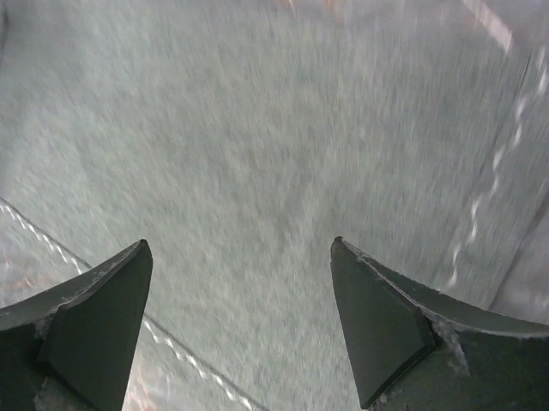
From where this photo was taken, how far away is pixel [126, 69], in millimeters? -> about 285 mm
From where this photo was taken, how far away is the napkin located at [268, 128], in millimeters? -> about 228 mm
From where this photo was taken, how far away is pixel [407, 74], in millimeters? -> about 196 mm
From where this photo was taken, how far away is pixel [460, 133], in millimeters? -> about 185 mm
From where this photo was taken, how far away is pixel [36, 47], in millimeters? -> about 340 mm
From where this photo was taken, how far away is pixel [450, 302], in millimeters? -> about 90 mm
